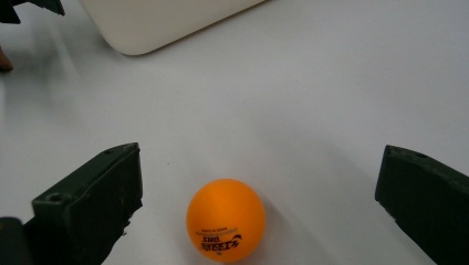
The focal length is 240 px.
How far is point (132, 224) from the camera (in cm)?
14.5
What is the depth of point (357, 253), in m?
0.122
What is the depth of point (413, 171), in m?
0.073
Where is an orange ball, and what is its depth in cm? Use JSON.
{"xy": [225, 218], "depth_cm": 10.6}
